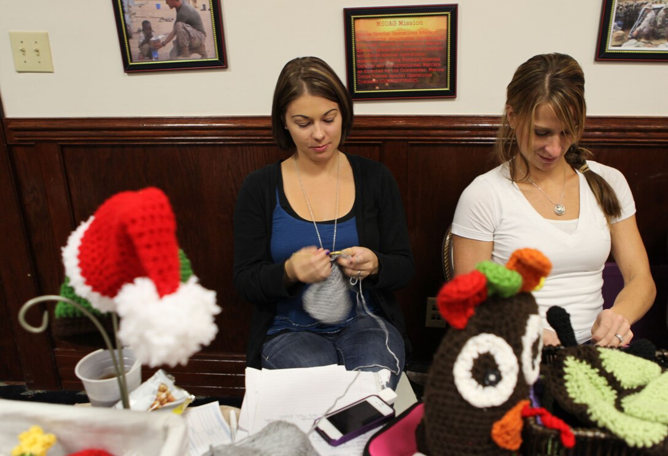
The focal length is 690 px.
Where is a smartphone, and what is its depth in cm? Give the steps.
Position in the image: (354, 420)
Endpoints: (318, 433), (389, 405)
Size in pixels = √((389 − 318)² + (433 − 405)²) = 76 px
Actual size ≈ 11.5 cm
Distance = focal length × actual size / size in pixels = 690 × 11.5 / 76 = 104.4 cm
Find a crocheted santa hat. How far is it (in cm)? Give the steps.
Position in the image: (142, 277)
Endpoints: (100, 206), (187, 359)
Size in pixels = √((187 − 100)² + (359 − 206)²) = 176 px
Actual size ≈ 19.3 cm
Distance = focal length × actual size / size in pixels = 690 × 19.3 / 176 = 75.7 cm
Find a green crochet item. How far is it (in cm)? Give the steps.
Position in the image: (70, 293)
Endpoints: (54, 311), (191, 264)
Size in pixels = √((191 − 54)² + (311 − 264)²) = 145 px
Actual size ≈ 18.0 cm
Distance = focal length × actual size / size in pixels = 690 × 18.0 / 145 = 85.7 cm
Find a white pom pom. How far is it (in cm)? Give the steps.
Position in the image: (166, 321)
Endpoints: (121, 320), (214, 322)
Size in pixels = √((214 − 121)² + (322 − 320)²) = 93 px
Actual size ≈ 10.1 cm
Distance = focal length × actual size / size in pixels = 690 × 10.1 / 93 = 74.9 cm
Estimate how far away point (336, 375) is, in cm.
117.0
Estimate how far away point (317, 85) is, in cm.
134.6
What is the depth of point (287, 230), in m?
1.43
